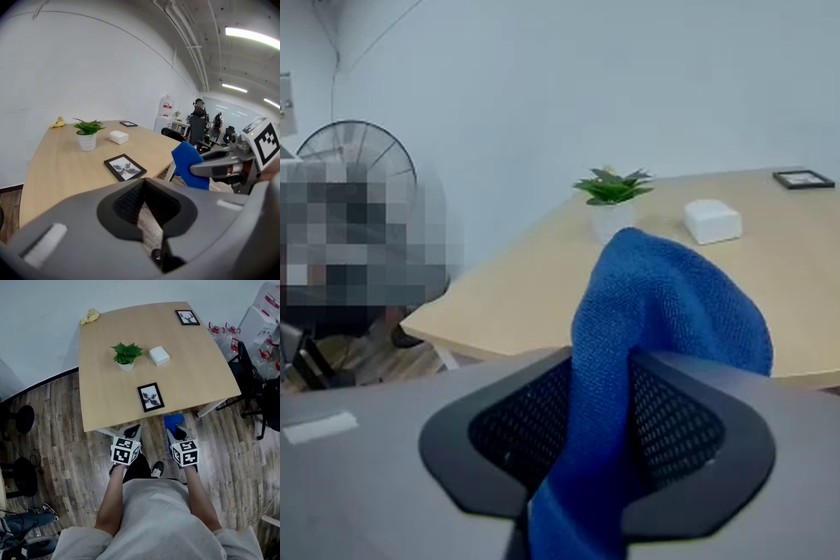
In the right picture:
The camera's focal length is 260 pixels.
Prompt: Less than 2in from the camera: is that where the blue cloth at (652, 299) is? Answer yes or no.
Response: no

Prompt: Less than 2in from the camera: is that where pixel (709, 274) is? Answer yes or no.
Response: no

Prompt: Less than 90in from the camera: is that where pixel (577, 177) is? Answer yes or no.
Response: yes

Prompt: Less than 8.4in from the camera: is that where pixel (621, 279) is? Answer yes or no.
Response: yes

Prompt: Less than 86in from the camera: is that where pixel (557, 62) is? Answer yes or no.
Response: yes

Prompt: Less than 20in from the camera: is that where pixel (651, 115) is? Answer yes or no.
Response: no

